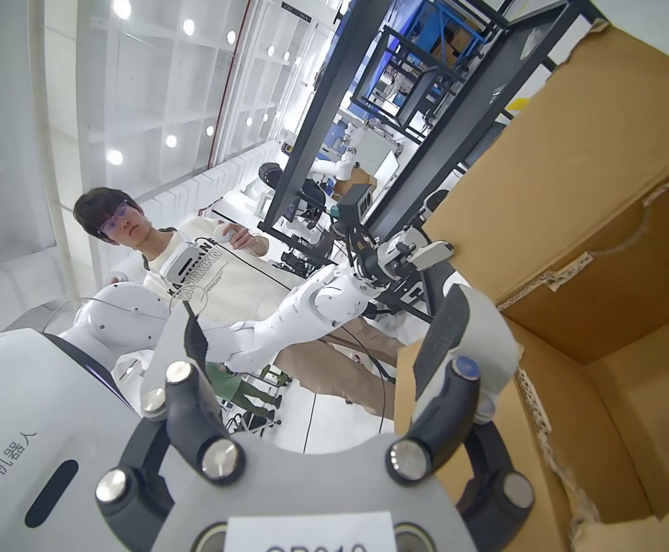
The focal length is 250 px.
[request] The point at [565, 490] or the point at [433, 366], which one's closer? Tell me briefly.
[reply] That would be the point at [433, 366].
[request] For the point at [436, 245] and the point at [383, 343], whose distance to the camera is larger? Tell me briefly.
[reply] The point at [383, 343] is deeper.
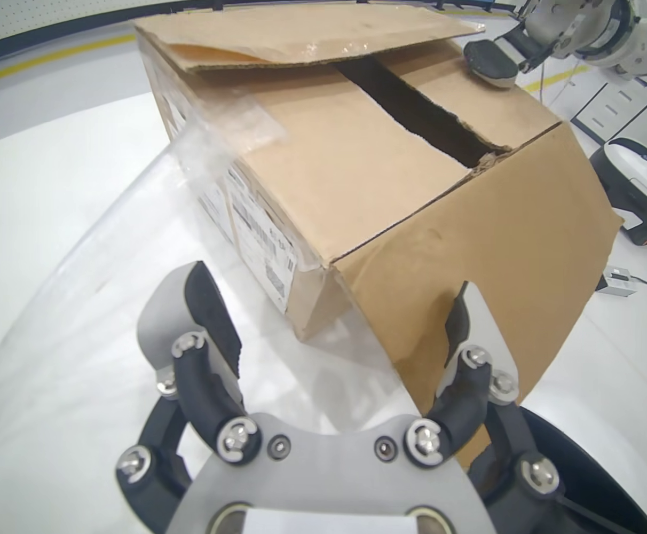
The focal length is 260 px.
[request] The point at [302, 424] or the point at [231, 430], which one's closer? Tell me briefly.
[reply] That would be the point at [231, 430].
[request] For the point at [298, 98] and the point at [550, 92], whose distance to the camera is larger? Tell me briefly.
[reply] The point at [550, 92] is deeper.
